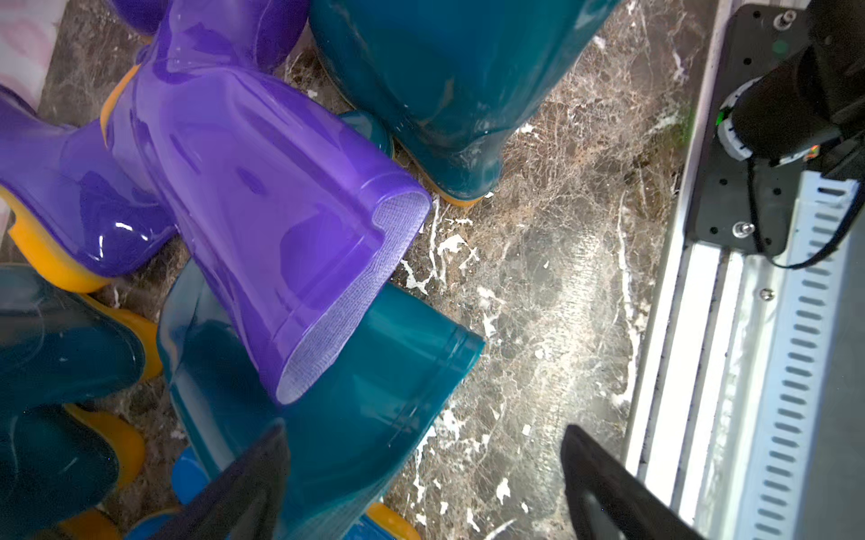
Would a move to the left bring the gripper in line with the toppled teal boot near (366, 397)? Answer in JSON.
Answer: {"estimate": true}
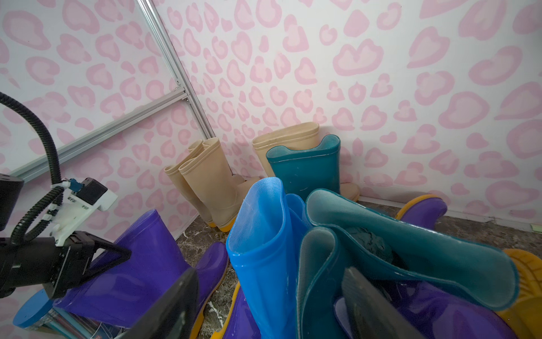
Would a move to the left bring the gripper in line with the bright blue boot near (257, 249)? Answer in JSON.
Answer: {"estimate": true}
